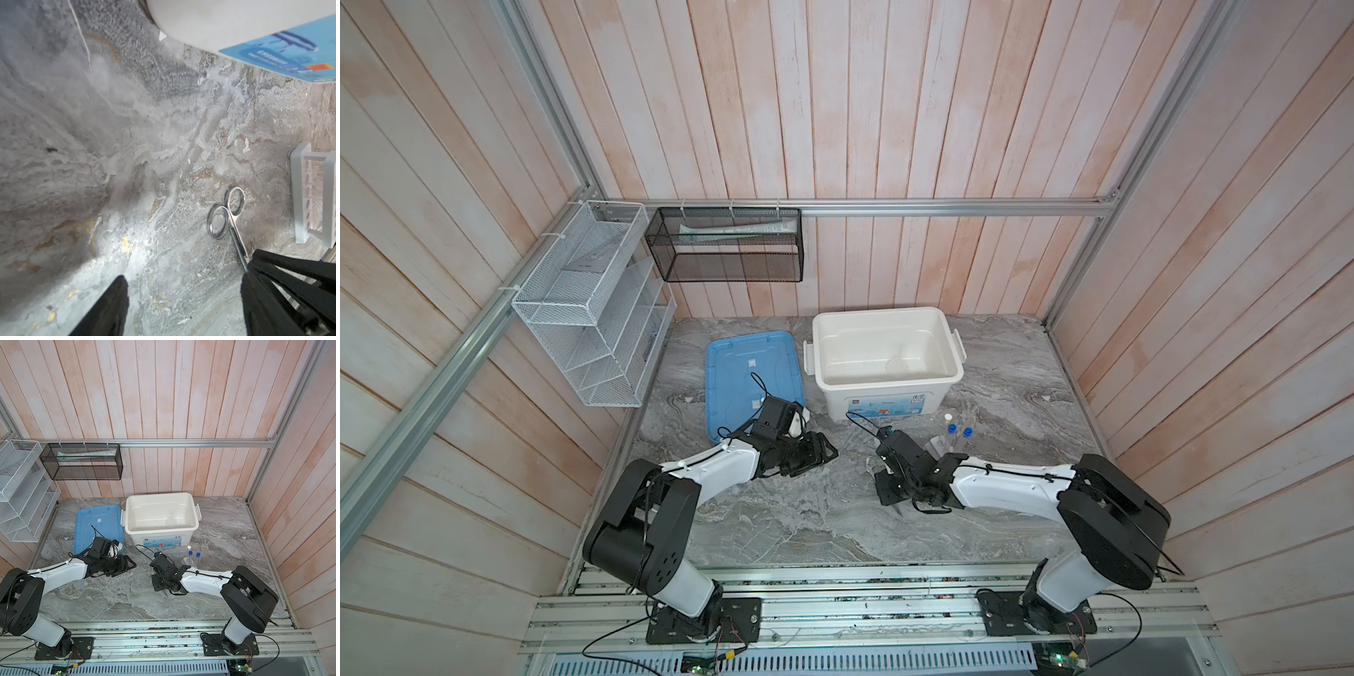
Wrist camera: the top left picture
1. Given the gripper's current pointing direction, how far ahead of the fingertips is the white rack @ (300,192)? Round it.
17 centimeters
2. Must the jaws be moved left so they line up with the white rack @ (300,192)?
nope
